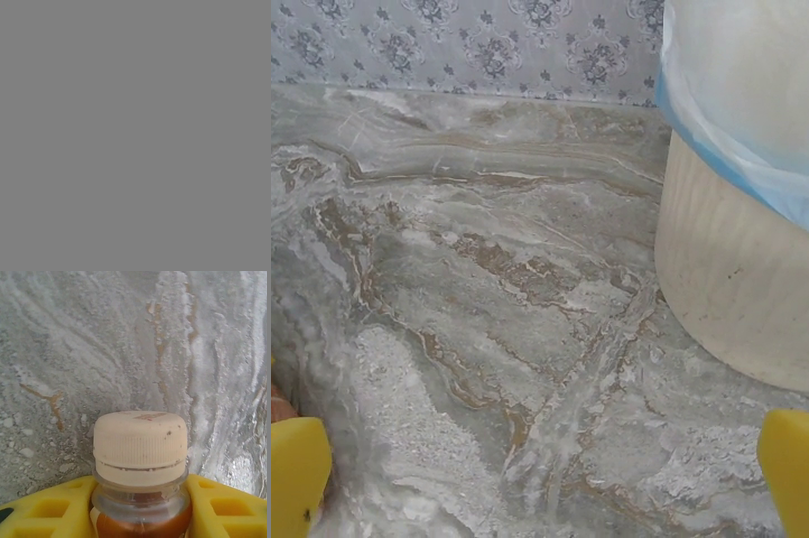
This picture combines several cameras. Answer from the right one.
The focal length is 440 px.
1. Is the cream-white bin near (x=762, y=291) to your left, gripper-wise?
no
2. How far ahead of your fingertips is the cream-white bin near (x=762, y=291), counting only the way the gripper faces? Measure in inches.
5
